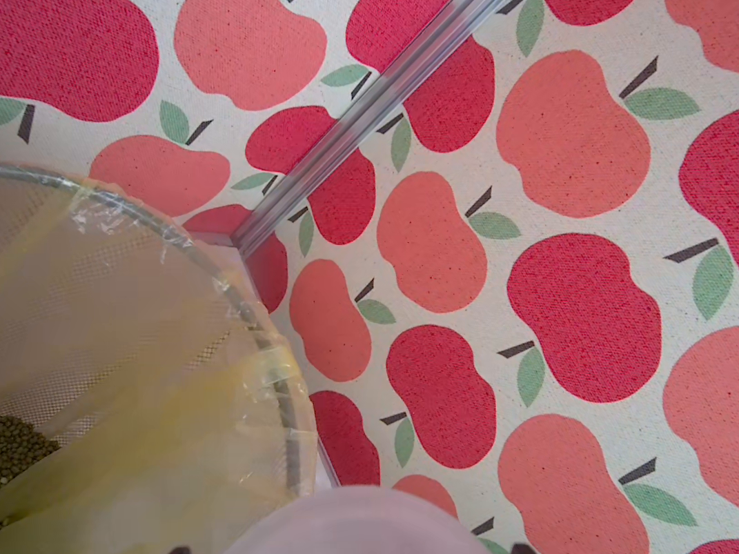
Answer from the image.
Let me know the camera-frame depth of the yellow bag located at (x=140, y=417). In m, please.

Its depth is about 0.290 m.

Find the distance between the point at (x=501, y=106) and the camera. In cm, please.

The depth is 60.0 cm.

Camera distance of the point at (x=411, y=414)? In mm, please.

Around 649 mm.

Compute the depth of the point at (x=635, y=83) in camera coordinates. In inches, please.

Its depth is about 20.6 in.

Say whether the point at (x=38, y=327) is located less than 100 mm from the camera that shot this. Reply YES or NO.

NO.

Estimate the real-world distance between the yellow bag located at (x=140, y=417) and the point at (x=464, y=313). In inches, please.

Looks like 16.7 in.

